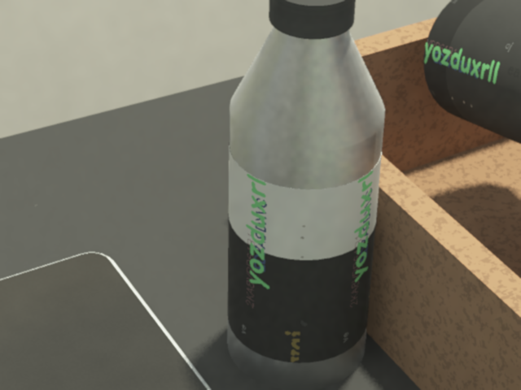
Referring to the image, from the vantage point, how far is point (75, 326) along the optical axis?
59.1 cm

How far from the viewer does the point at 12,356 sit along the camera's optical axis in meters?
0.57

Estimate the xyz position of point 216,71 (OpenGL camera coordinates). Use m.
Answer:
(-0.038, 0.105, -1.226)

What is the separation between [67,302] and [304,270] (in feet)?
0.38

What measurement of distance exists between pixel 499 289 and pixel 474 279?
0.037 ft

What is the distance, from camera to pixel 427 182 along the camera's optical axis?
2.251 ft

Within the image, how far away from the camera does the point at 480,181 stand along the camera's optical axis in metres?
0.69

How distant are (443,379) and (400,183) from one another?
77 millimetres

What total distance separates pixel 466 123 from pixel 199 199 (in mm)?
135

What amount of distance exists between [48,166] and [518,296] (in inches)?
10.75

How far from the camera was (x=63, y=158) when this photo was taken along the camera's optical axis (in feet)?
2.30

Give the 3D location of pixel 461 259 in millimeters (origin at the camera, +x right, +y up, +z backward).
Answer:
(73, -23, -524)

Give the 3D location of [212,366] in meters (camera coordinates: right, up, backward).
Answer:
(-0.019, -0.069, -0.585)

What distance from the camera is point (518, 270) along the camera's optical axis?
2.079 feet

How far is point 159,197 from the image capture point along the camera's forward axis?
67.7 centimetres

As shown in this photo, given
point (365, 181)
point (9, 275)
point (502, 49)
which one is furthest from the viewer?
point (9, 275)

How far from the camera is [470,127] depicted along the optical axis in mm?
701

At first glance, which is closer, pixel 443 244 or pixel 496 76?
pixel 443 244

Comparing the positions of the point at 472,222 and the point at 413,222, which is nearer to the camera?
the point at 413,222

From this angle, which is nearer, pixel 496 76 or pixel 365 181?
pixel 365 181

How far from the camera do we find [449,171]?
27.31 inches

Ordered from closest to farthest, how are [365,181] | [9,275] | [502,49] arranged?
[365,181] → [502,49] → [9,275]

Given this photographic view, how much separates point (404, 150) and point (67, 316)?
0.19 metres
